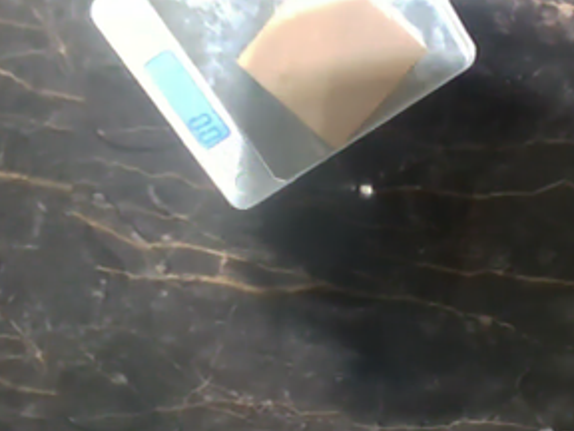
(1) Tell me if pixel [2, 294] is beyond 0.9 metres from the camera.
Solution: No
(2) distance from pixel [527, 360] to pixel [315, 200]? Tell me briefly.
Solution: About 0.130 metres, straight-line.
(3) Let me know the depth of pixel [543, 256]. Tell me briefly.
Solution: I'd say 0.410 metres.
